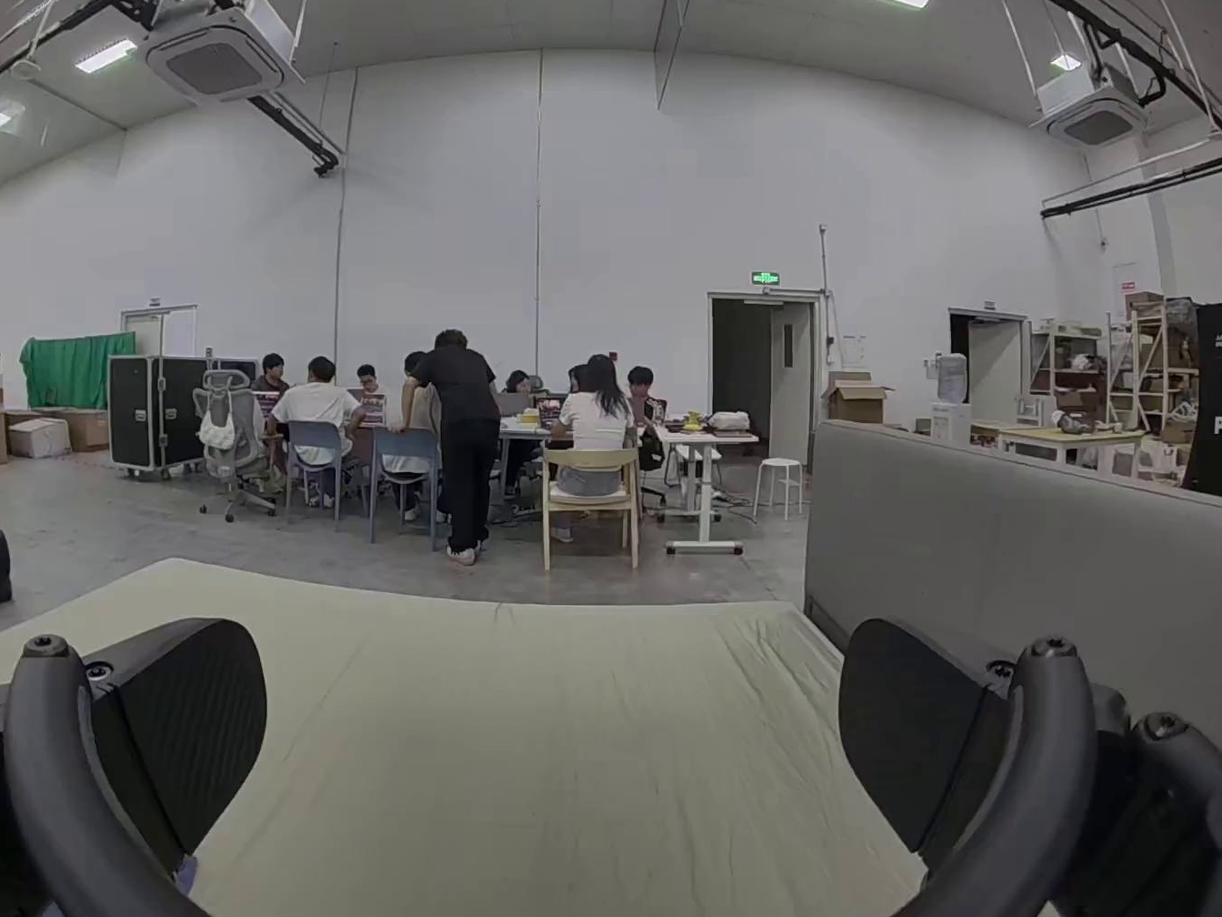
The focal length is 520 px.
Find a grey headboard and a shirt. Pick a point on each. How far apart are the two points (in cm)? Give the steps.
Grey headboard: at (978, 549), depth ~ 57.9 cm
Shirt: at (456, 369), depth ~ 302.8 cm
Offset in the image plane ~ 124.4 cm
Depth offset = 302.8 - 57.9 = 244.9 cm
Total distance = sqrt(offset in the image plane**2 + depth offset**2) = sqrt(124.4**2 + 244.9**2) = 274.7 cm
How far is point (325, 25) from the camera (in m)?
5.010
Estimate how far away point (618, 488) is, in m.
2.949
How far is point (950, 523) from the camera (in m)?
0.659
